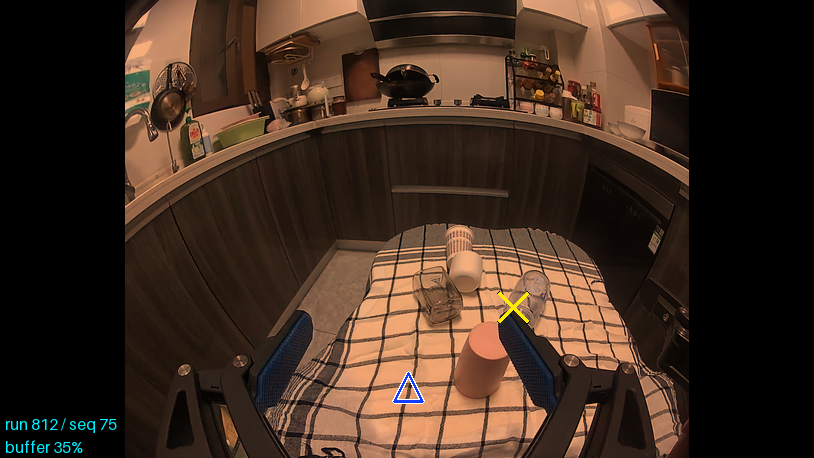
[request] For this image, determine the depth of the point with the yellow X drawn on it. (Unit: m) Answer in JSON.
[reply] {"result_m": 0.337}
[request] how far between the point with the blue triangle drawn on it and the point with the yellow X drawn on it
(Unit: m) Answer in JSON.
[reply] {"result_m": 0.210}
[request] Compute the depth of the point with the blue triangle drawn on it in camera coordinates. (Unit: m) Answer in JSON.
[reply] {"result_m": 0.281}
